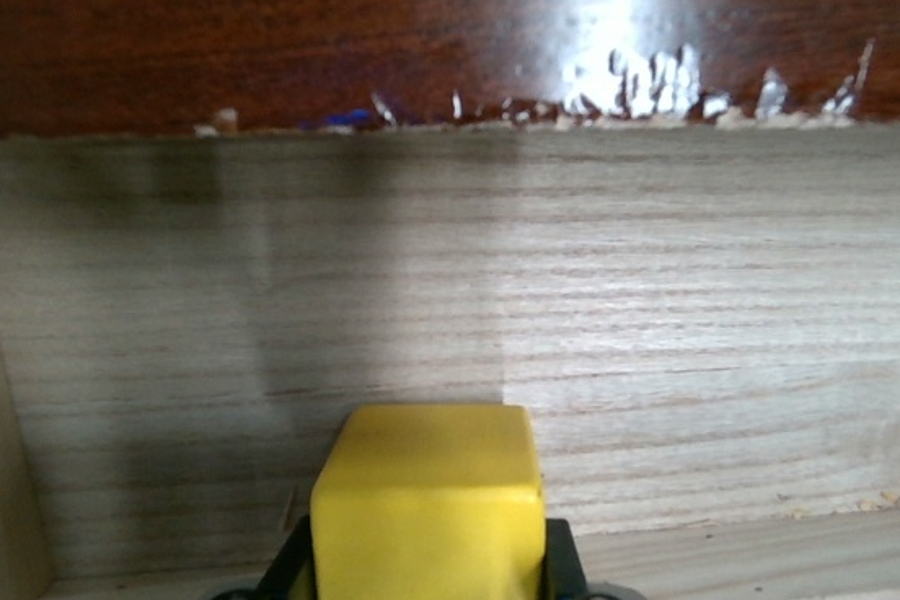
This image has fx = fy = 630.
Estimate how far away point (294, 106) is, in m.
0.087
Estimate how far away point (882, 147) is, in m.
0.186
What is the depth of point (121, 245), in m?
0.171
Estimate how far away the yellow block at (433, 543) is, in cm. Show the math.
Physical size ≈ 4.8 cm
Opposite edges: (315, 545), (543, 542)
Size in the image = sqrt((543 - 315)^2 + (545 - 542)^2) = 228 px
Distance from the camera = focal length * physical size / size in the image = 630 * 4.8 / 228 = 13.3 cm
